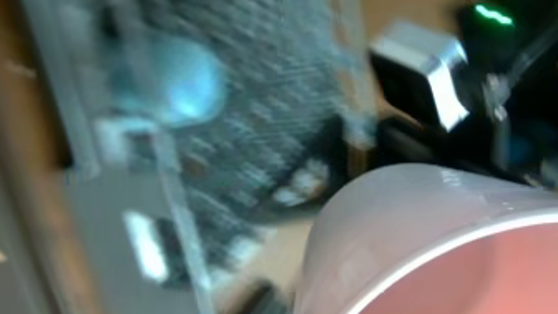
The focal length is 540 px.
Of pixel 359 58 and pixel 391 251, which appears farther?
pixel 359 58

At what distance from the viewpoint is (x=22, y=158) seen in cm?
37.0

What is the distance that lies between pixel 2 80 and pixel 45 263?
0.130 m

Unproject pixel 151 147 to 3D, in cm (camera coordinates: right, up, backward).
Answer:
(-8.7, 0.7, -37.0)

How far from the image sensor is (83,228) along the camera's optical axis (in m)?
0.411

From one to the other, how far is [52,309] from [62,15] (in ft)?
0.679

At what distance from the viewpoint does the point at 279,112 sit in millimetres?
711

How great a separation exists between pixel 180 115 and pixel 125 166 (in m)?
0.053

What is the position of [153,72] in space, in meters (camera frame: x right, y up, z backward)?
(-0.086, 0.058, -0.371)

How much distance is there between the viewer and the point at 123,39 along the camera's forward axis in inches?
13.80

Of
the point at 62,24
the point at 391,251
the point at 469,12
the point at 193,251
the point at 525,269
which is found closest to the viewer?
the point at 391,251

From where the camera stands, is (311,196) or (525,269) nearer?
(525,269)

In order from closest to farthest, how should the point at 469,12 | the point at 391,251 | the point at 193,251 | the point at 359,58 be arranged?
the point at 391,251 < the point at 469,12 < the point at 193,251 < the point at 359,58

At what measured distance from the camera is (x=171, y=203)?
0.378 metres

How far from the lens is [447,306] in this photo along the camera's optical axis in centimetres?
14.5

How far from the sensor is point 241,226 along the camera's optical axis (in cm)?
54.8

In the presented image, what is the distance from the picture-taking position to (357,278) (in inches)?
3.25

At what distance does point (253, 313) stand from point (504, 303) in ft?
1.700

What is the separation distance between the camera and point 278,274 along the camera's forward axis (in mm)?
727

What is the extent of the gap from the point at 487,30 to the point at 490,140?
0.064 m

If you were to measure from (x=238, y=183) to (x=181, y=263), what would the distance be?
0.192 meters

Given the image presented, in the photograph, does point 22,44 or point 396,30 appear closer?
point 396,30

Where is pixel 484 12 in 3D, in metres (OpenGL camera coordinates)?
(0.114, 0.080, -0.300)
